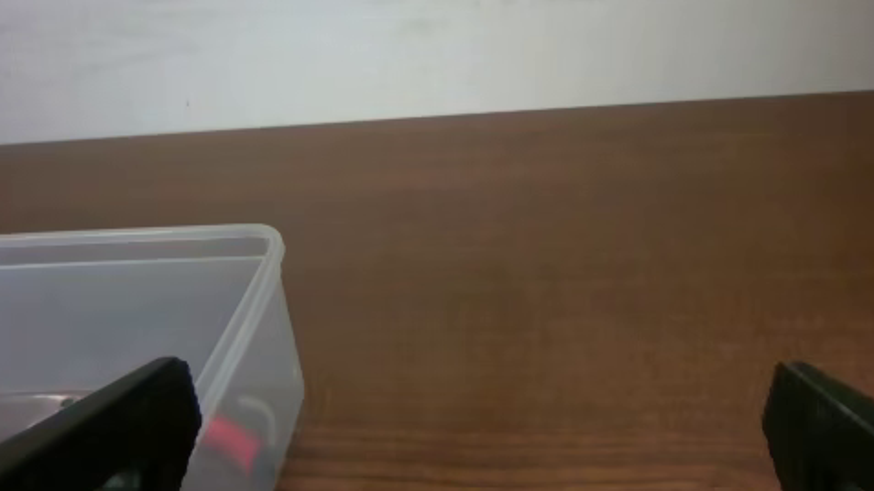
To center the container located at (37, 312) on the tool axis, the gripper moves 231 millimeters left and 125 millimeters down.
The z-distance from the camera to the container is 309 millimeters.
